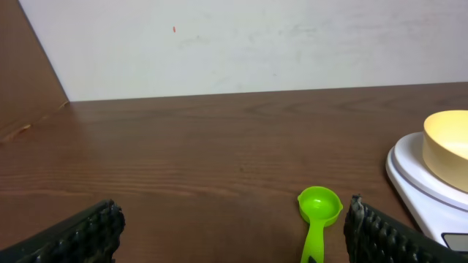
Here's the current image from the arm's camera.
Imagine arms parked at each side of the frame. Which arm, left or right, would need to stretch more to reach the scoop at (320, 207)? Return JSON. -> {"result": "left"}
Measured horizontally, which side edge of the photo is a longer distance from the pale-yellow bowl at (446, 124): left or right? Return JSON. -> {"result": "left"}
